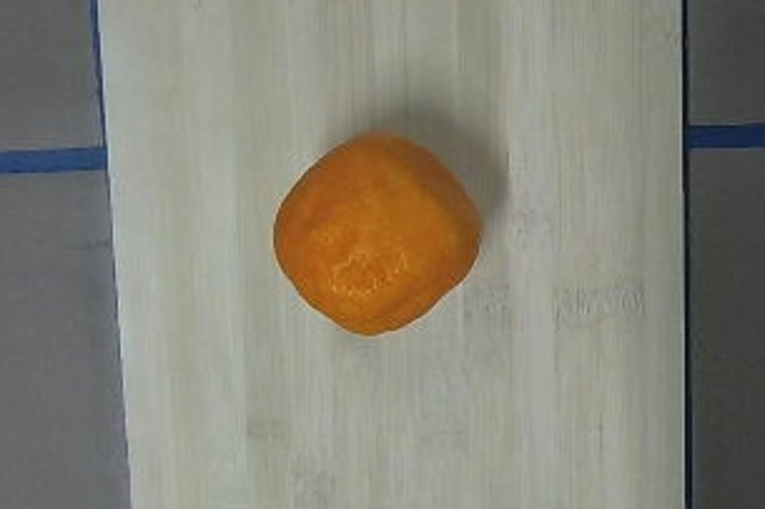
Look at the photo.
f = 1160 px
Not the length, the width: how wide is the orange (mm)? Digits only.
73

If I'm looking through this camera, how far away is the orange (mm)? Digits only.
425

